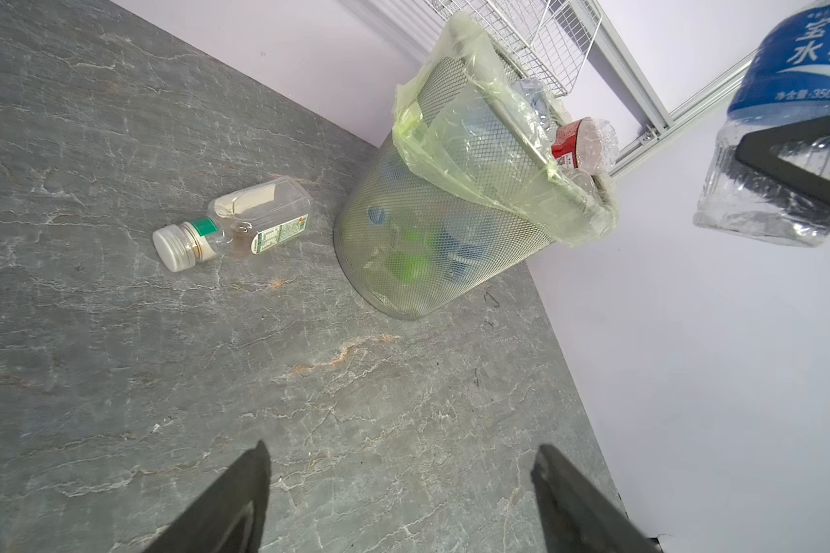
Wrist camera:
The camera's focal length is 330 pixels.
Where the green label at column 205, row 226 is the reference, is the red label at column 564, row 147 right or left of it in the photo?
[1] right
[2] left
-> 1
Would a person carrying the red label at column 564, row 147 over to the white-capped bottle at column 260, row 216 have to move it toward the right or the left side of the photo?
[1] right
[2] left
-> 2
So the gripper opens to 0.2 meters. Is the white-capped bottle too wide for it?
[1] No
[2] Yes
-> 1
